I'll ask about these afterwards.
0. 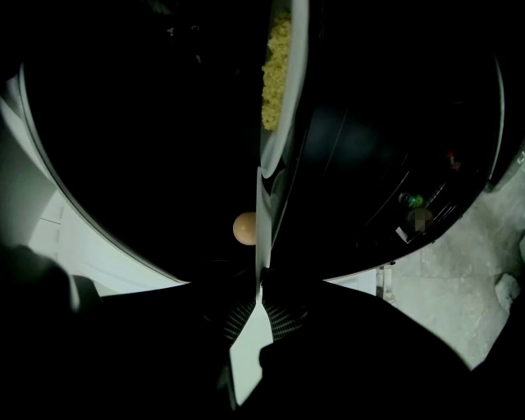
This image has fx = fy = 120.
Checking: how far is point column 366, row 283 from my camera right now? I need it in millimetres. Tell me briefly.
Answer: Roughly 557 mm from the viewpoint.
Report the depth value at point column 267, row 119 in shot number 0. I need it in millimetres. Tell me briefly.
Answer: Maybe 85 mm.
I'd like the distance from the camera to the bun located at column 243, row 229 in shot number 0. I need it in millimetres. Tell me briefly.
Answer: About 140 mm.
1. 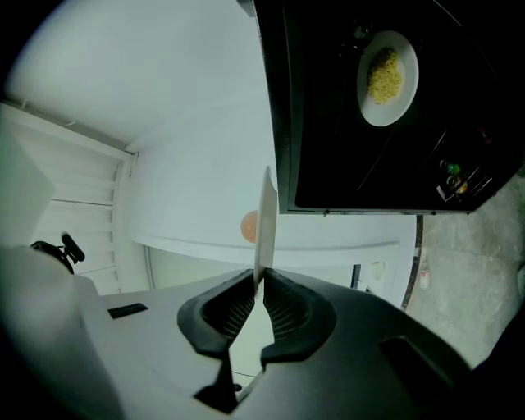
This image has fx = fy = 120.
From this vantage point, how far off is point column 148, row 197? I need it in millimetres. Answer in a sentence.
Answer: The depth is 924 mm.
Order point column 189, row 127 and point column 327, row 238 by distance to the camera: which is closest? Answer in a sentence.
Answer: I'd say point column 327, row 238.
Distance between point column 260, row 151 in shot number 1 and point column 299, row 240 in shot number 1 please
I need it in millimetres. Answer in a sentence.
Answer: I get 558 mm.
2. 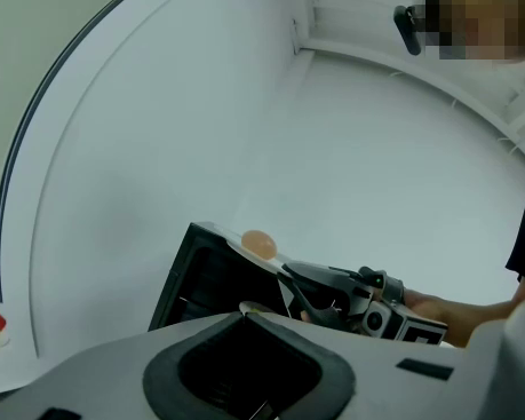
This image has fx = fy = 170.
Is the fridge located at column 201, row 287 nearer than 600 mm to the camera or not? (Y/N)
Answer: Y
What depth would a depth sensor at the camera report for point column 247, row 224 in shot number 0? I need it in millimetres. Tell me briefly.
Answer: About 140 mm from the camera.
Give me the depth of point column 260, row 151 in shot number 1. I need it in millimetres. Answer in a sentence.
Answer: The depth is 704 mm.
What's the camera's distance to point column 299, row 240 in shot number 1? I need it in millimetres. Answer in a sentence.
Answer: The camera is 656 mm from point column 299, row 240 in shot number 1.
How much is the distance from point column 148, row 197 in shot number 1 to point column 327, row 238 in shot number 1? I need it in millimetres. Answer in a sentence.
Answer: That's roughly 1485 mm.
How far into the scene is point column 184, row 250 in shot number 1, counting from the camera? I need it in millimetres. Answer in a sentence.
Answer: It's about 805 mm away.
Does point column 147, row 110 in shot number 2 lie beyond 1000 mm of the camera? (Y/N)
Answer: N
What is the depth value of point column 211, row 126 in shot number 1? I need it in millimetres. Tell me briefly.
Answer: Estimated at 786 mm.
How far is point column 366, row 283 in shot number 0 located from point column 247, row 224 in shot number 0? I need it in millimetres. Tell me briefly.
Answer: ~894 mm
